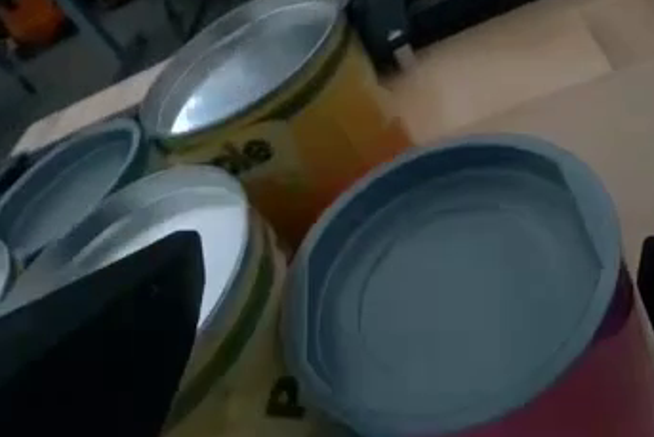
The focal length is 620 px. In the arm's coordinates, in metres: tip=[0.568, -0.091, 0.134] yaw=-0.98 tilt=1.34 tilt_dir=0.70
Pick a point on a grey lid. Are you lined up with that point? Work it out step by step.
Grey lid: pixel (454, 279)
Where the gripper would land if it went straight down: (440, 271)
Gap right in the picture ≈ 0.003 m
Gap up in the picture ≈ -0.003 m
Picture right, in the arm's axes = (cos(yaw), sin(yaw)) = (cos(-0.98), sin(-0.98)) = (0.557, -0.830)
Picture up, in the arm's axes = (-sin(yaw), cos(yaw)) = (0.830, 0.557)
Move = gap right × picture right + gap up × picture up = 0.003 × (0.557, -0.830) + (-0.003) × (0.830, 0.557) = (-0.001, -0.004) m
New position = tip + move = (0.568, -0.091) + (-0.001, -0.004) = (0.567, -0.095) m
Distance to move = √((-0.001)² + (-0.004)²) = 0.004 m
Lined up (within 0.02 m)? 0.004 < 0.02, so yes
